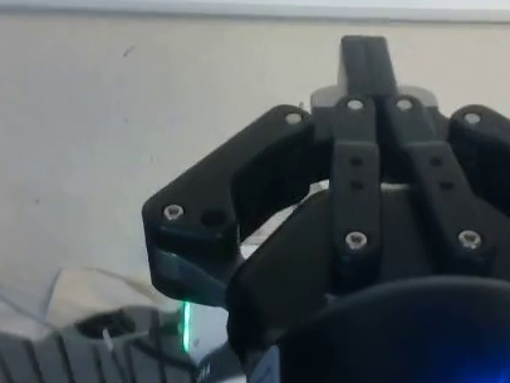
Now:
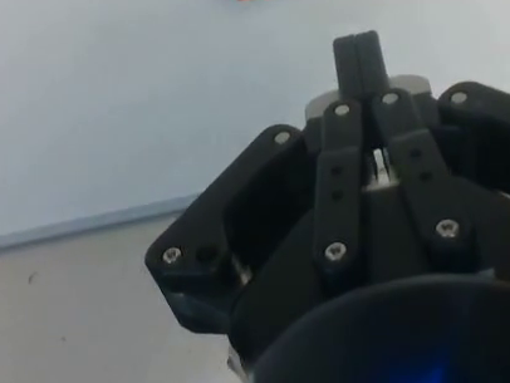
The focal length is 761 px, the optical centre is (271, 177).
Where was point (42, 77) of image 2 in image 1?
out of view
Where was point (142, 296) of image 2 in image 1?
[219, 97]
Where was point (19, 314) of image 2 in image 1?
[100, 88]
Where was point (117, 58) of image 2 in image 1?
out of view
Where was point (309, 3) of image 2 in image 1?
out of view
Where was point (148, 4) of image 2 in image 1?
out of view
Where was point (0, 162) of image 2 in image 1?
out of view
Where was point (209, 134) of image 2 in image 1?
out of view
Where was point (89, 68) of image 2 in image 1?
out of view
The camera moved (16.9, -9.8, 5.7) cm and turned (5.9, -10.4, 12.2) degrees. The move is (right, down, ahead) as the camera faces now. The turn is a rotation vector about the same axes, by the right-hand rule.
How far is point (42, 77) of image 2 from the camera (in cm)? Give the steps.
In image 1: out of view, so can't triangulate
Estimated depth ~ 45.9 cm
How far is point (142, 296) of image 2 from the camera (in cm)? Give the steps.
In image 1: (219, 97)
Lens distortion: small
Corrected for the turn = (219, 97) rotated by (-5.9, 10.4, -12.2) degrees = (349, 173)
Parallax in x = 349 - 142 = 207 px
Pixels from centre = 349 - 271 = 78 px
Depth = (focal length * move right - pixels from centre * move ahead) / parallax = (761 * 16.9 - 78 * 5.7) / 207 = (12860.9 - 444.6) / 207 = 12416.3 / 207 = 60.0 cm
